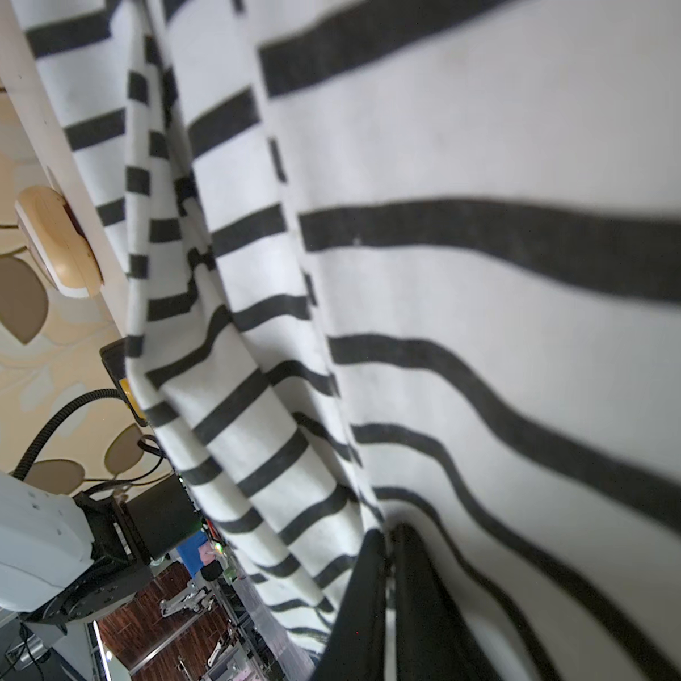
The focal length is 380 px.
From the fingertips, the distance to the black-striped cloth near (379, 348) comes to 5.3 cm.
